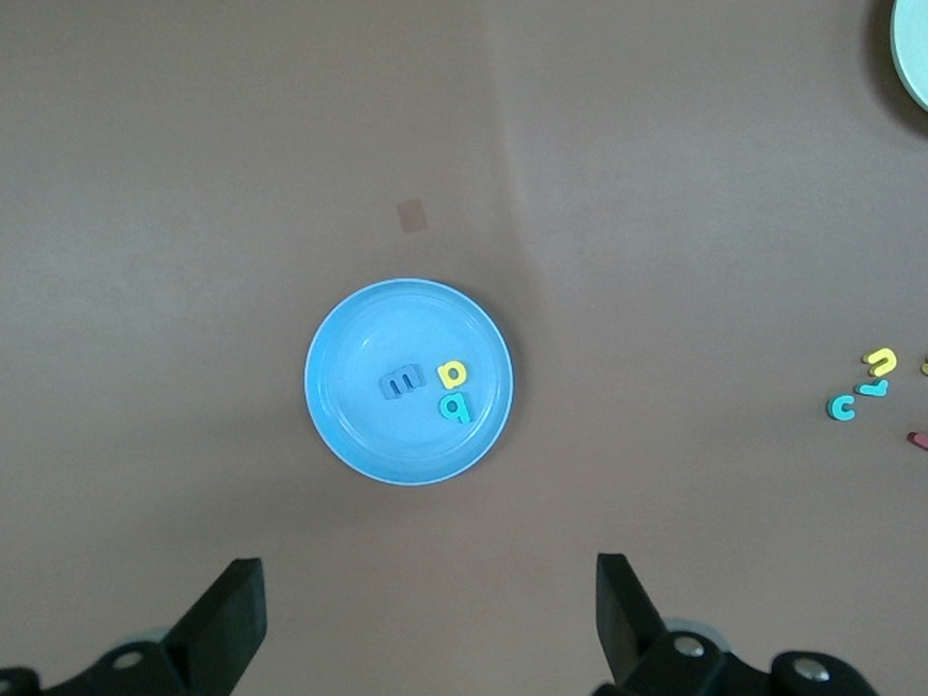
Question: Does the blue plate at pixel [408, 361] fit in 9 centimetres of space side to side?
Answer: No

